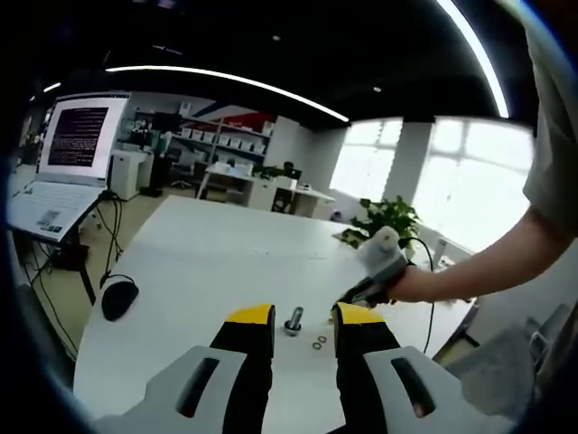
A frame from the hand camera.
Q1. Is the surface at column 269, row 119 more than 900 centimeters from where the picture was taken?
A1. no

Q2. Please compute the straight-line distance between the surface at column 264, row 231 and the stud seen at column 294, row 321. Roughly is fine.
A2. around 59 centimeters

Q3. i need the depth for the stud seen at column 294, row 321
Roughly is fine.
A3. around 34 centimeters

